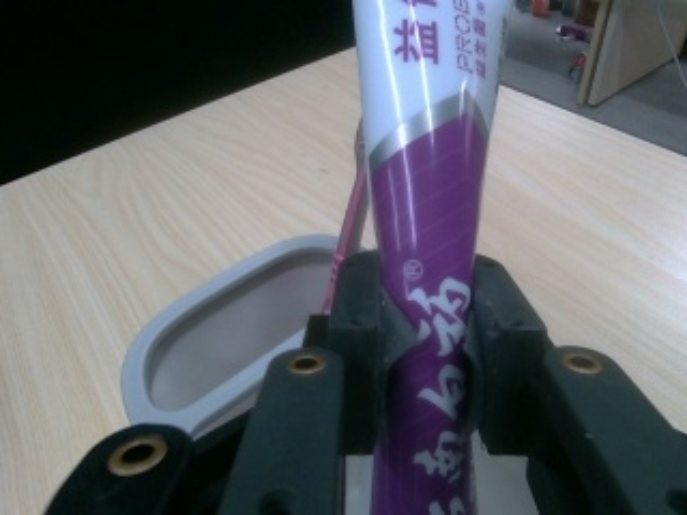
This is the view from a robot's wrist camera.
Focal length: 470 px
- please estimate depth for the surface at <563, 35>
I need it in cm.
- Approximately 181.4 centimetres
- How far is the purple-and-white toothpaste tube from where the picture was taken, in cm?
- Approximately 8.1 centimetres
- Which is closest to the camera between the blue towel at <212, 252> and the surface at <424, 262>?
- Not in the image
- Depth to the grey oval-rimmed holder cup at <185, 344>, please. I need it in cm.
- Approximately 13.5 centimetres
